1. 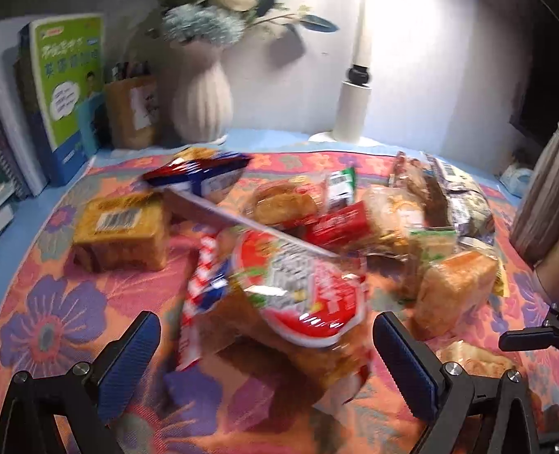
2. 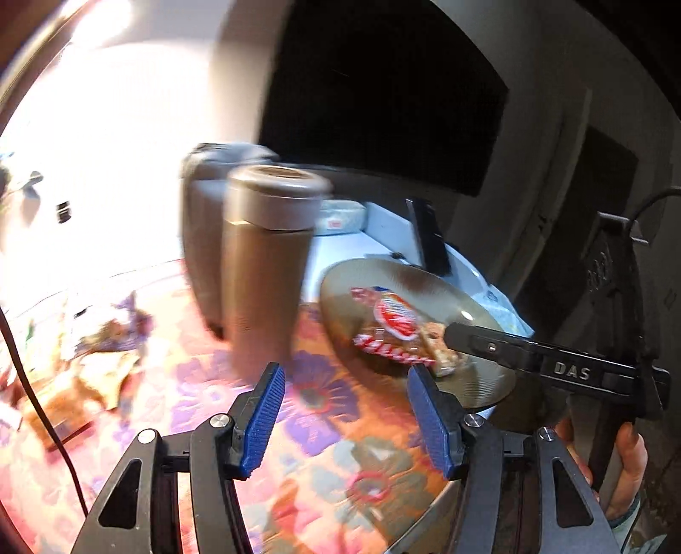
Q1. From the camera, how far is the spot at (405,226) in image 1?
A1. 184 mm.

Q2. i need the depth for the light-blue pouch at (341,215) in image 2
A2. 574 mm.

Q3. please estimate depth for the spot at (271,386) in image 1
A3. 118 mm.

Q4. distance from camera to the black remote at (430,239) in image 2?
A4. 455 mm.

